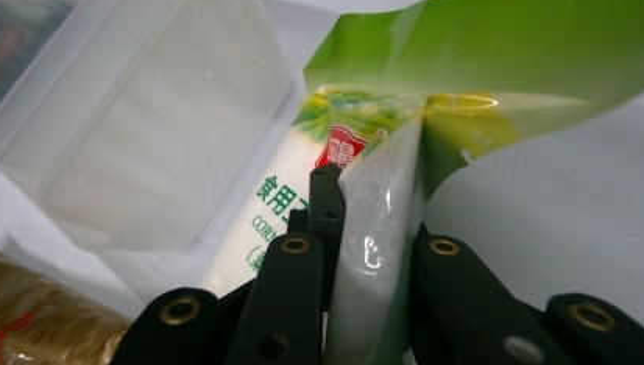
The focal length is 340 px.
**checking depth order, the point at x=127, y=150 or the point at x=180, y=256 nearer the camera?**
The point at x=127, y=150.

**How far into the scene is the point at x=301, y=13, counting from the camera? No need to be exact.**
223 millimetres.

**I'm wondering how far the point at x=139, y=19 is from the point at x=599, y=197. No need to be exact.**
241 millimetres.

